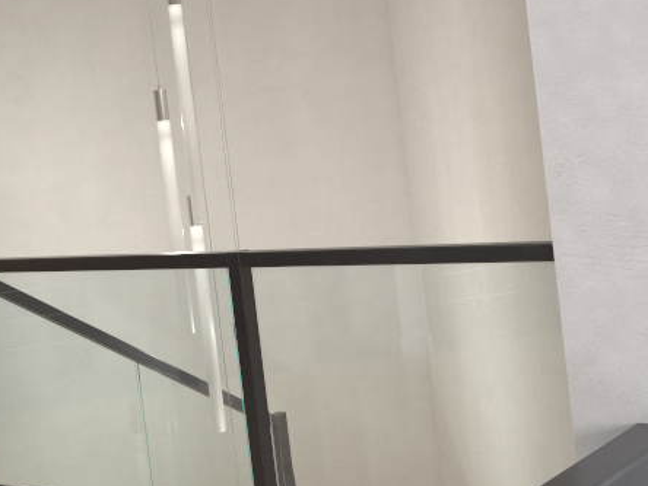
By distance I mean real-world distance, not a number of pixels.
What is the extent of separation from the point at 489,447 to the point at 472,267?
515 mm

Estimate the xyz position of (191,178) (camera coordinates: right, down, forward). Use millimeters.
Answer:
(-581, -285, 5730)

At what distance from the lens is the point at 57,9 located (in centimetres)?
681

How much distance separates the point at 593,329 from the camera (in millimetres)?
1279

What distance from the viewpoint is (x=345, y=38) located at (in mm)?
7641

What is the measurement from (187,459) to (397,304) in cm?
109

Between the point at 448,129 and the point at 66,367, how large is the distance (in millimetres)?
2434

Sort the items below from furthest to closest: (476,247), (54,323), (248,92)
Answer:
(248,92) → (54,323) → (476,247)

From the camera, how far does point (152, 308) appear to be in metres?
4.48

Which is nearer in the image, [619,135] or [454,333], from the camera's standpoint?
[619,135]

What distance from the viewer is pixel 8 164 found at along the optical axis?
6.56 metres

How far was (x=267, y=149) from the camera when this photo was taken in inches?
301

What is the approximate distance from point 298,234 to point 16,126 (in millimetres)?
1874

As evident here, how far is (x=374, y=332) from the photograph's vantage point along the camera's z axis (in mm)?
3904

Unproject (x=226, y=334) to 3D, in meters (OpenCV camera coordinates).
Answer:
(-0.32, 0.30, 4.28)

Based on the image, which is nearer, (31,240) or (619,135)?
(619,135)

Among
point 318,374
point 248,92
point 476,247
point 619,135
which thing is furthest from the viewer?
point 248,92

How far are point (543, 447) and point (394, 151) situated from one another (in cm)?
429

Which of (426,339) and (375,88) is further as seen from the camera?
(375,88)

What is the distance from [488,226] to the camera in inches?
229

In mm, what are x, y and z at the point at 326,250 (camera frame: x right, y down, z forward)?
(8, 21, 3941)

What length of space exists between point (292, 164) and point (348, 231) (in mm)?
522

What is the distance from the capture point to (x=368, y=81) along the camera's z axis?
7.68 m
